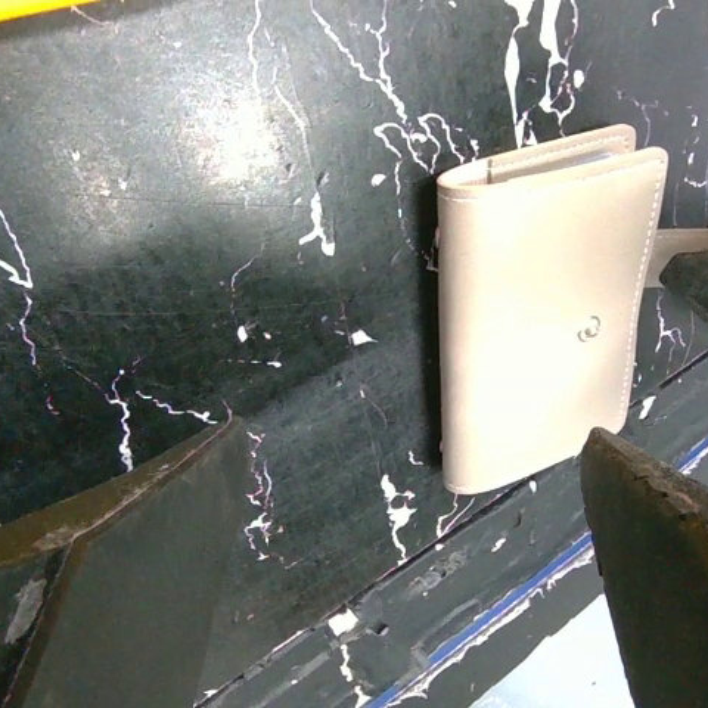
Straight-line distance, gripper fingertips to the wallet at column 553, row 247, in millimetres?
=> About 71mm from the wallet at column 553, row 247.
